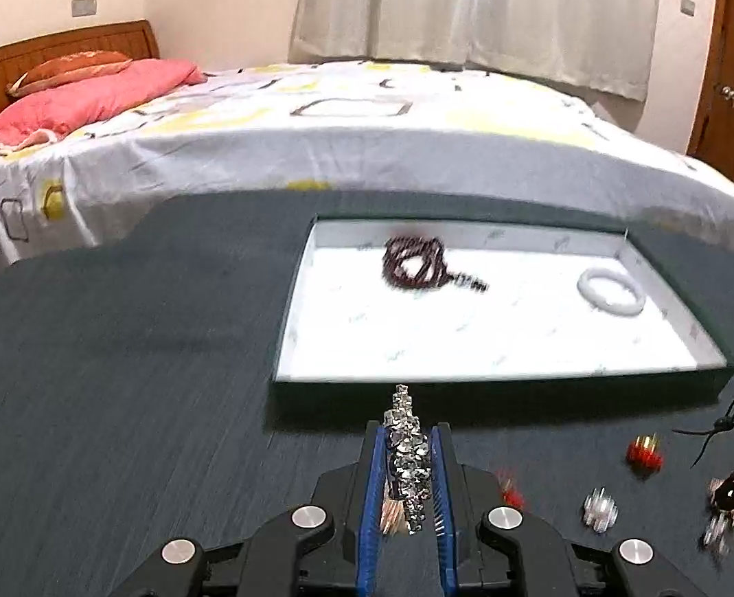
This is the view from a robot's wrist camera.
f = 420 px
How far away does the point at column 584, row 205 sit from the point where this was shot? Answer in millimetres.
565 millimetres
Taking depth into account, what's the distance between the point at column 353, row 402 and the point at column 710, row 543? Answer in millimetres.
229 millimetres
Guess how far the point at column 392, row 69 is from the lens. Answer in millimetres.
1504 millimetres
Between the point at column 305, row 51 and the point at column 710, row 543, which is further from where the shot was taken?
The point at column 305, row 51
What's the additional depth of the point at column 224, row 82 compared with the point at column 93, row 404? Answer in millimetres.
1116 millimetres
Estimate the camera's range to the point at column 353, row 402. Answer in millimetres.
231 millimetres
